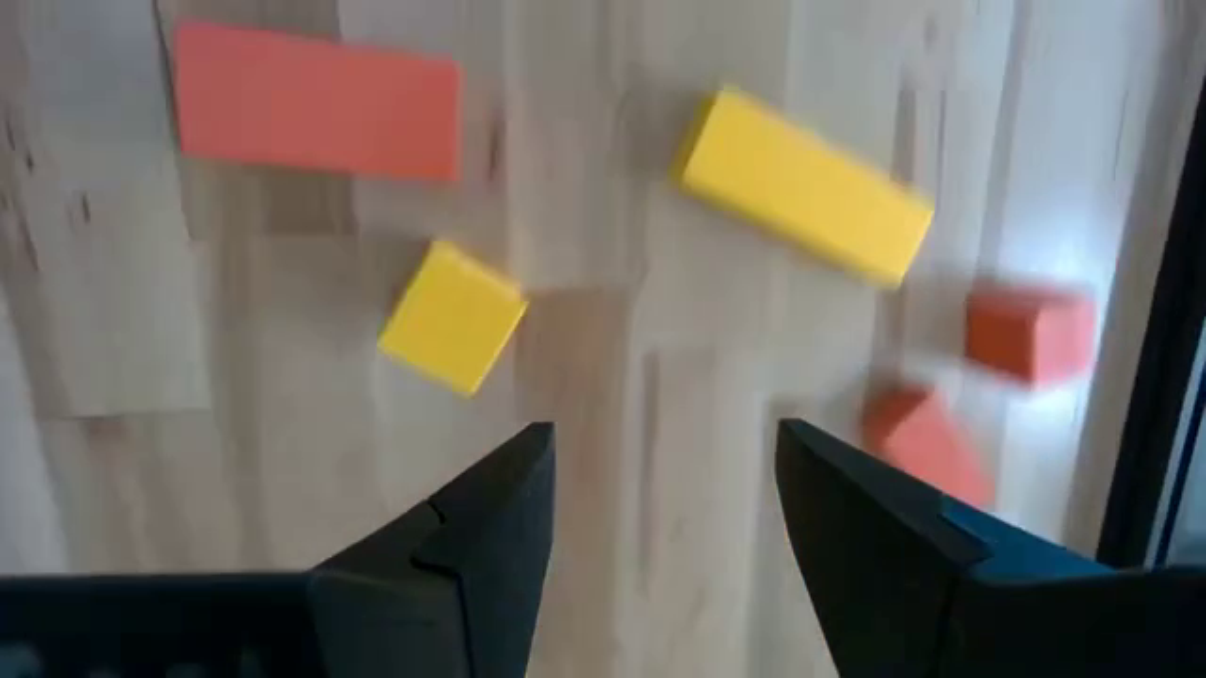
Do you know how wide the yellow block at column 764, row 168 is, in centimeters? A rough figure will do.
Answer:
3
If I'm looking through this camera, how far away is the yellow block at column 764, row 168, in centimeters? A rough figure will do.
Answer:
19
